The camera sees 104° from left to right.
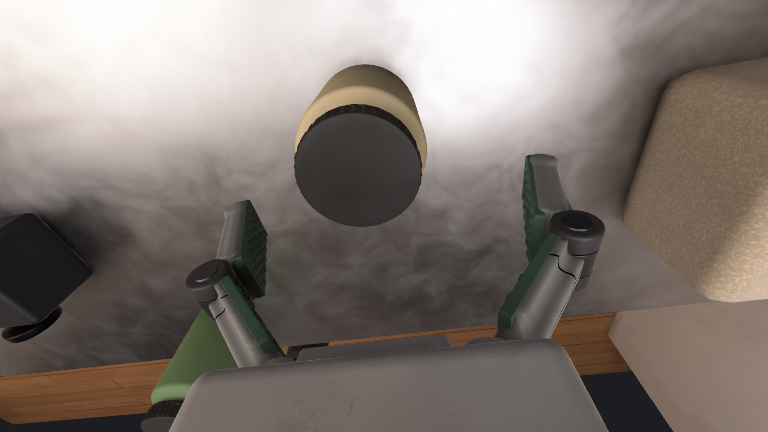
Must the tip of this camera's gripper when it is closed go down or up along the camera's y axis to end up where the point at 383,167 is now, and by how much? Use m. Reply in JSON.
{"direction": "up", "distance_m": 0.022}

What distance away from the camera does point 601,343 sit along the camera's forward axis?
6.463 ft

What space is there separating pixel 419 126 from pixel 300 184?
92mm

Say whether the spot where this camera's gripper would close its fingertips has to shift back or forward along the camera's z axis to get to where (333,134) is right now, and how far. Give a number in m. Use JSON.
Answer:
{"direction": "forward", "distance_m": 0.026}

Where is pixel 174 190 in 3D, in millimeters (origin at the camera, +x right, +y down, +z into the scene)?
(-248, -30, 356)

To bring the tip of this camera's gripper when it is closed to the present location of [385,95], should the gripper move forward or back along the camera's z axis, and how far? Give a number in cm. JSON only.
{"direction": "forward", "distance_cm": 4.2}

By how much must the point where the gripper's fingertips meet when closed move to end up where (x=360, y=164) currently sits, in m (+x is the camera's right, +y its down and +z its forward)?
(-0.016, -0.024, 0.037)

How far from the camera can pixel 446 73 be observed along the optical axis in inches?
11.15

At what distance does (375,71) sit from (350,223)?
12.9 cm

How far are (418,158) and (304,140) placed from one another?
0.072 m

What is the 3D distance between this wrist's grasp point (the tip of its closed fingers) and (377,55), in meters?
0.180

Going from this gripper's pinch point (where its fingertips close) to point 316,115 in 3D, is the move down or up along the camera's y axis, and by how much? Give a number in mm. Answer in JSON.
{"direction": "up", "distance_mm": 58}

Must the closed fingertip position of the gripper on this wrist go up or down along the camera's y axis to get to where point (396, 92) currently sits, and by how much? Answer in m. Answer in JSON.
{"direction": "up", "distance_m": 0.079}

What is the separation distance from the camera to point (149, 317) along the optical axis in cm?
49.5

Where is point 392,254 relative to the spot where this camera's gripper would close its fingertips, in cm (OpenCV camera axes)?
(1.1, 6.3, 25.7)

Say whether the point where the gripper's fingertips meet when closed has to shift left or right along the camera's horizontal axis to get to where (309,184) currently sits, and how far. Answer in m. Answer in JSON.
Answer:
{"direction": "left", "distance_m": 0.051}

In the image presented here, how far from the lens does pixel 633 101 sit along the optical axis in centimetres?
29.8

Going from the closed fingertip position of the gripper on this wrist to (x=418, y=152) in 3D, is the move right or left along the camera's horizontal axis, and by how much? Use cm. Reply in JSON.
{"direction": "right", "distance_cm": 2.2}

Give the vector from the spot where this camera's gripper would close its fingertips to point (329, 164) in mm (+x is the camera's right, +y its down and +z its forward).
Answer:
(-36, -24, 37)

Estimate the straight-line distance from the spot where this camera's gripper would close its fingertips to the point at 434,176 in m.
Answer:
0.200
